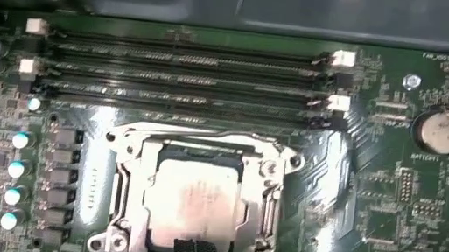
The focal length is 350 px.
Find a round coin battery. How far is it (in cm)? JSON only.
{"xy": [436, 130], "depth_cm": 16.5}
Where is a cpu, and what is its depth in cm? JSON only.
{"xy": [196, 202], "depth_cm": 16.9}
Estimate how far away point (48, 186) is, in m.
0.182
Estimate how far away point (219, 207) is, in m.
0.168
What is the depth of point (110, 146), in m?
0.181
